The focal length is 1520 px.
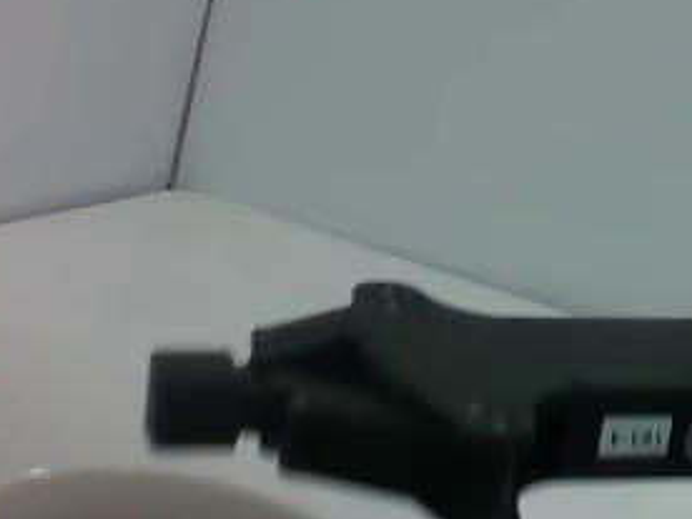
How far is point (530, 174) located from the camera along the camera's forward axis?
844 millimetres

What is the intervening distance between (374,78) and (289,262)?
0.123 m

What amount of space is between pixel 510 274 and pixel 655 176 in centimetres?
10.1

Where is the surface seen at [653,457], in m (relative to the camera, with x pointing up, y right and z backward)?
(-0.045, 0.070, -0.343)

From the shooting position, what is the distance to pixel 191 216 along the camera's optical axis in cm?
88.1

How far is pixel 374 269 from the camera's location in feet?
2.789

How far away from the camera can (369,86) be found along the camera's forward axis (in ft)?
2.865

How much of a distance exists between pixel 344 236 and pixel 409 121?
0.081 metres

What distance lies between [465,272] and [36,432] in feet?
1.243

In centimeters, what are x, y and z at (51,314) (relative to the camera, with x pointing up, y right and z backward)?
(-2.3, -12.4, -66.2)

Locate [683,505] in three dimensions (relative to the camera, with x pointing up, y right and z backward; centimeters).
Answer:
(-9.8, 13.3, -59.7)

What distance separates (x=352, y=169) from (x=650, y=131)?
17.7cm

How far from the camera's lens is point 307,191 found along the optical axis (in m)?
0.901

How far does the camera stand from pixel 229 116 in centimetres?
91.0

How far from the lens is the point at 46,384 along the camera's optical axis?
584mm

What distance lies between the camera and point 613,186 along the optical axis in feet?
2.713

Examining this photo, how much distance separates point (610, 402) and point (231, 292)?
432 mm

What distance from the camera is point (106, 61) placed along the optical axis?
78.1cm
